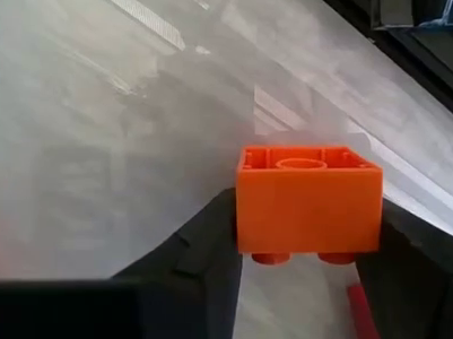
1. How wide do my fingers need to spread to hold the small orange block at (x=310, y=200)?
1.3 in
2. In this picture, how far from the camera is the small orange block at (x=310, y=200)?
3.3 in
